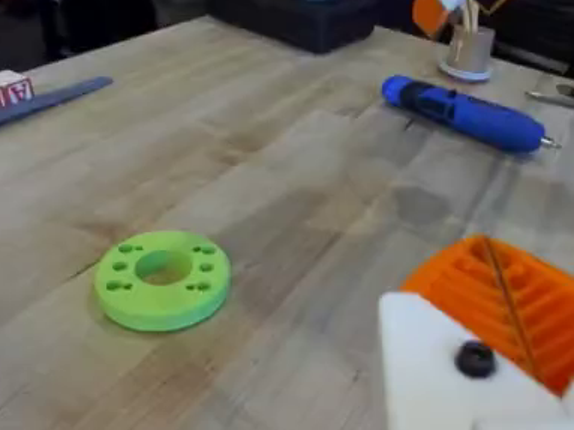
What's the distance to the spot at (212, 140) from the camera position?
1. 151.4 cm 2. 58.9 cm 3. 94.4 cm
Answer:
2
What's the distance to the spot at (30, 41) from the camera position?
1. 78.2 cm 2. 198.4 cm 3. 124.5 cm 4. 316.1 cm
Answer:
4
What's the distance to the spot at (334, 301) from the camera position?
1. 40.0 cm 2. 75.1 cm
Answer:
1
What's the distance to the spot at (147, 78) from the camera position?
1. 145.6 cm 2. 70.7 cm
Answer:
2
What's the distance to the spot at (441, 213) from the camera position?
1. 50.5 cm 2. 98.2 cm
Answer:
1
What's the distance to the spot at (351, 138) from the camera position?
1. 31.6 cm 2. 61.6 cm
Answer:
2
